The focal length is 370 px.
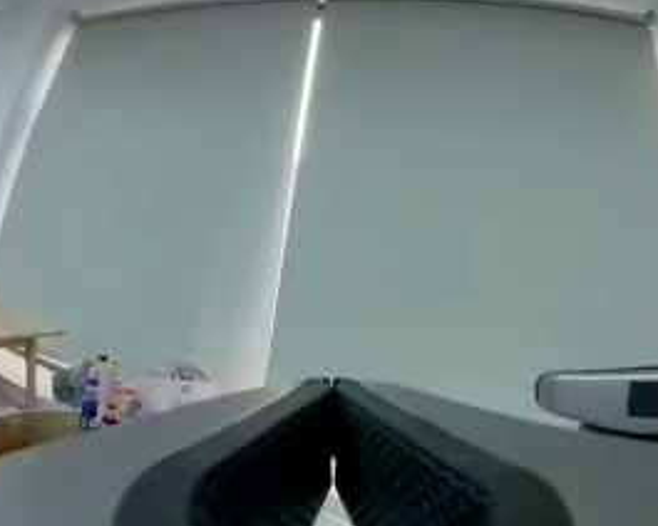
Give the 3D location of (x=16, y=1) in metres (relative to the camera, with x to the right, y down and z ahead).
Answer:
(-2.304, -1.787, 1.800)

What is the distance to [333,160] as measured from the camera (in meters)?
1.538

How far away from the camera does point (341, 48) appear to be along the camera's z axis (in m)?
1.574

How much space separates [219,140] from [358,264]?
0.864 metres

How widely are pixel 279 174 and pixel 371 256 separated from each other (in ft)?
1.749

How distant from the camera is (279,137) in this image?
5.227ft

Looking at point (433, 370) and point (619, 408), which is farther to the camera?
point (433, 370)

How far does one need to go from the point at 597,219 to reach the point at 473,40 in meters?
0.970

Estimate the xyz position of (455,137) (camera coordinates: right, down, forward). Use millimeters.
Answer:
(535, -513, 1460)

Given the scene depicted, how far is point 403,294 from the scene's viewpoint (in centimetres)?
145.5

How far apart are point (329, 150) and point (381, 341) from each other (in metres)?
0.814

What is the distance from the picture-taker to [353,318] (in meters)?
1.479

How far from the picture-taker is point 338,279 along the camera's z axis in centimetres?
149.9

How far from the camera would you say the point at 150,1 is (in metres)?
1.713

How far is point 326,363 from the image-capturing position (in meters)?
1.483

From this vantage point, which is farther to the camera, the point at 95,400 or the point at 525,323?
the point at 525,323

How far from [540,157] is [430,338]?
0.866 m

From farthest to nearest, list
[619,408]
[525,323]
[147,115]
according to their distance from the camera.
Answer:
[147,115] > [525,323] > [619,408]

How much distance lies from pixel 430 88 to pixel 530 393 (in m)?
1.324

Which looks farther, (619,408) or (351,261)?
(351,261)

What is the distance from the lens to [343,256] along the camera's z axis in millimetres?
1503

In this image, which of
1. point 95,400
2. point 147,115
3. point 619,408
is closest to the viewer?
point 619,408

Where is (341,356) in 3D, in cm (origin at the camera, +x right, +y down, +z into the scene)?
(4.8, 36.5, 147.5)
